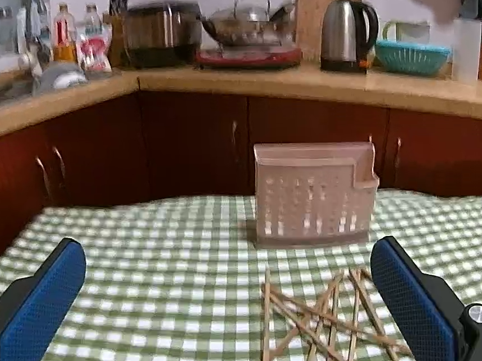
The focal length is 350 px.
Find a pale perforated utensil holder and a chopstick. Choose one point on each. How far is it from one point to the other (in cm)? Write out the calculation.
Pale perforated utensil holder: at (314, 191), depth ~ 47.2 cm
Chopstick: at (355, 272), depth ~ 43.7 cm
Gap across the image ~ 12.7 cm
Depth gap = 47.2 - 43.7 = 3.5 cm
Distance = sqrt(gap across the image**2 + depth gap**2) = sqrt(12.7**2 + 3.5**2) = 13.2 cm
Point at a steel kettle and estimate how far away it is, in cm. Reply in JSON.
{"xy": [348, 22], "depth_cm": 93.6}
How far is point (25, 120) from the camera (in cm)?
65.2
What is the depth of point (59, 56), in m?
1.170
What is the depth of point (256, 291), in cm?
42.1
